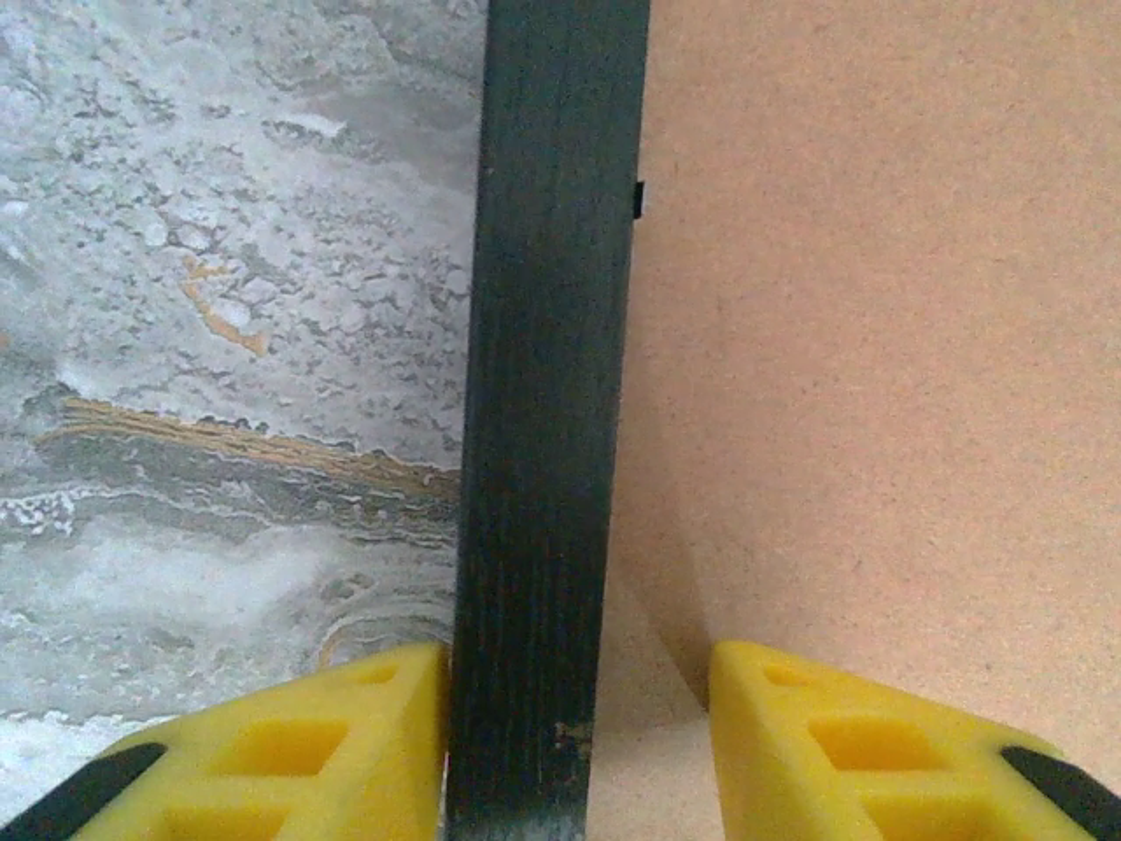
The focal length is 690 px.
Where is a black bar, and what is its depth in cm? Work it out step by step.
Location: (566, 60)
Opposite edges: (466, 415), (615, 424)
Span in the image = √((615 - 466)² + (424 - 415)²) = 149 px
Actual span ≈ 1.7 cm
Depth = focal length × actual span / span in the image = 690 × 1.7 / 149 = 7.9 cm
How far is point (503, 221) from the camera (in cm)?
7.7
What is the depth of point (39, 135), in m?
0.091
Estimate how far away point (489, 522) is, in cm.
8.0
